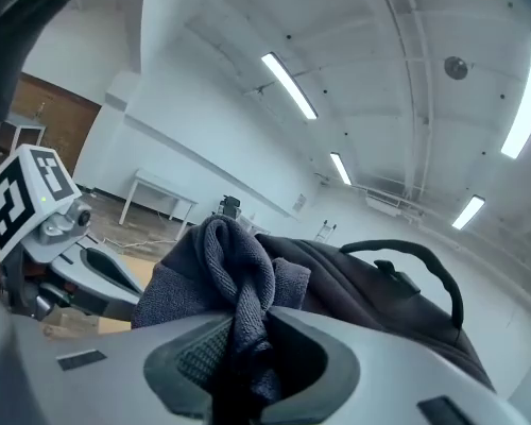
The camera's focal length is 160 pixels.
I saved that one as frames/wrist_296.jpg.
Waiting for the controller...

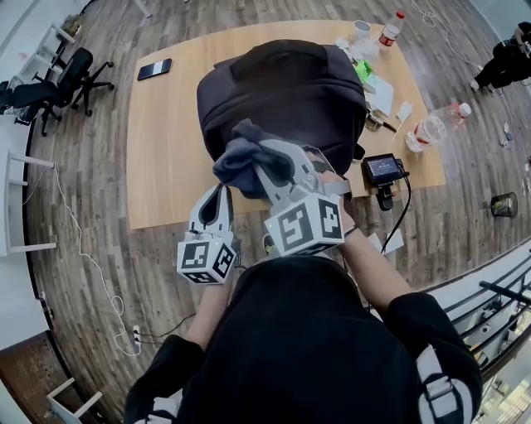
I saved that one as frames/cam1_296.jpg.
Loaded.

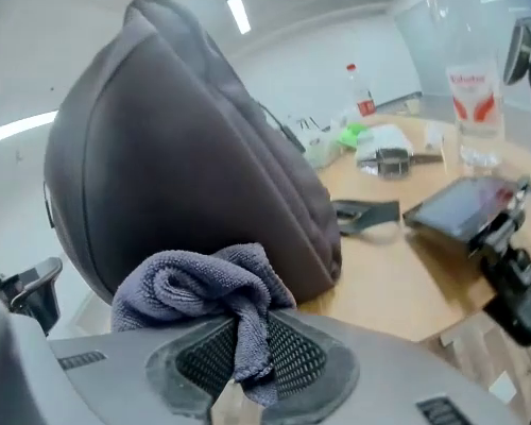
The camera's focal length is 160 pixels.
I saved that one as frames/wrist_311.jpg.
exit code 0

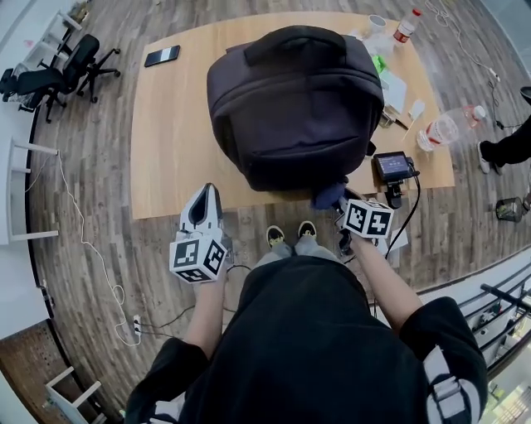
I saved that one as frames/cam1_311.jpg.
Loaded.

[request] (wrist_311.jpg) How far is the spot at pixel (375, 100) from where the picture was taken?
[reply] Approximately 3.58 meters
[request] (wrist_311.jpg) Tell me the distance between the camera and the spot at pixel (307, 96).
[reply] Approximately 3.68 meters
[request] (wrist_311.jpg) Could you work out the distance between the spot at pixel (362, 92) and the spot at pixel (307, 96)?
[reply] Approximately 4.17 meters
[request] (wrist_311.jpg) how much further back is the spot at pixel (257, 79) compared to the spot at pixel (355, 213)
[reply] Approximately 3.30 meters
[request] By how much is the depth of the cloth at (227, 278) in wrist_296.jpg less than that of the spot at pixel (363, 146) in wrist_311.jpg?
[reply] 0.24 meters
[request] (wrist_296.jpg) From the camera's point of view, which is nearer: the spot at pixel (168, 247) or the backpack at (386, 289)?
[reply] The backpack at (386, 289)
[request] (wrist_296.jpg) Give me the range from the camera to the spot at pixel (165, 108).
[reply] Approximately 2.35 meters
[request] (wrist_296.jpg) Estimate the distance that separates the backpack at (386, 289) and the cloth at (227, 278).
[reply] Approximately 0.16 meters
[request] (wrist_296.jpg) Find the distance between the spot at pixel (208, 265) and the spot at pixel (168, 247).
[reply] Approximately 2.53 meters
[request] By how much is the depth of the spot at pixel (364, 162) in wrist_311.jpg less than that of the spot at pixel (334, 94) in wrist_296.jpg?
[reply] 2.06 meters
